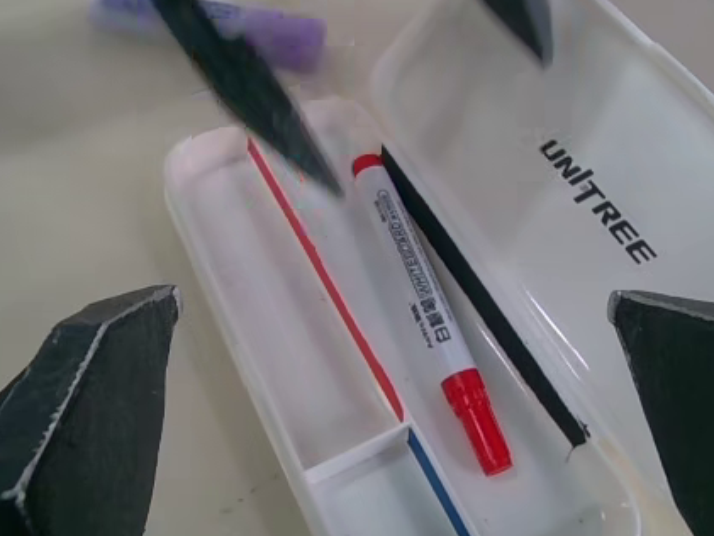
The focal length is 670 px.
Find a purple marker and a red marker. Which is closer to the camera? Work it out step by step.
Purple marker: pixel (289, 41), depth ≈ 30.0 cm
Red marker: pixel (431, 316), depth ≈ 23.3 cm
Depths: 23.3 < 30.0
Closer: red marker
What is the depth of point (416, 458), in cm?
21.1
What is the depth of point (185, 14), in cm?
18.5
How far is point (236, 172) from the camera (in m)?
0.27
